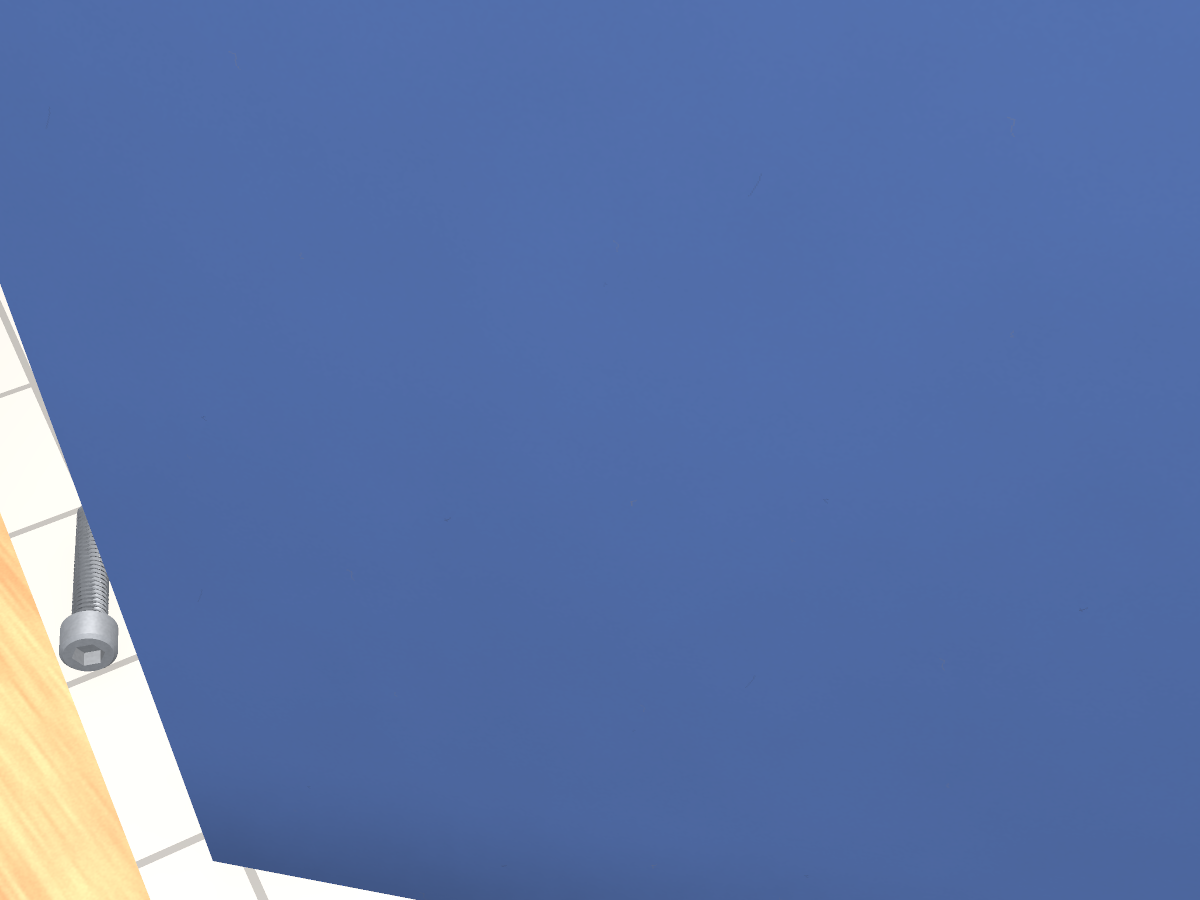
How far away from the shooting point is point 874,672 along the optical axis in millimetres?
256

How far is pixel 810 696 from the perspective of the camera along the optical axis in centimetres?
26.4

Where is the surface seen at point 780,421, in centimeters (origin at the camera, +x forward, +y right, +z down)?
(22.6, 2.4, -0.4)

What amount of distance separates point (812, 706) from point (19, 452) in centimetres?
25.0

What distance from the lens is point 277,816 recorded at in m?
0.326

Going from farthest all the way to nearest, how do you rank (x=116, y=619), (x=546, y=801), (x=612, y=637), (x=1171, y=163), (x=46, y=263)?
(x=116, y=619), (x=546, y=801), (x=612, y=637), (x=46, y=263), (x=1171, y=163)

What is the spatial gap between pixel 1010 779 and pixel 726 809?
49mm

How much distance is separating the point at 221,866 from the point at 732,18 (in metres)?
0.221

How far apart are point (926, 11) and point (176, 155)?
9.7 centimetres

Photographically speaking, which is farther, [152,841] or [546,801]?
[152,841]

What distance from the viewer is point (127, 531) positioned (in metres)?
0.277

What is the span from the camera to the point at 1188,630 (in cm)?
23.4

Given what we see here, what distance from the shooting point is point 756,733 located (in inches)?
10.75

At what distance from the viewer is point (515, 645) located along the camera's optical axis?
273 millimetres

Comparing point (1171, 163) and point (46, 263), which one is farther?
point (46, 263)

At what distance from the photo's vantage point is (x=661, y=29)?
0.625 feet

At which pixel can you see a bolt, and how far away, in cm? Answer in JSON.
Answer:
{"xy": [89, 608], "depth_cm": 38.2}

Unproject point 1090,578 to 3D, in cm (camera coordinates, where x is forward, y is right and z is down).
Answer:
(23.2, 6.6, 1.7)
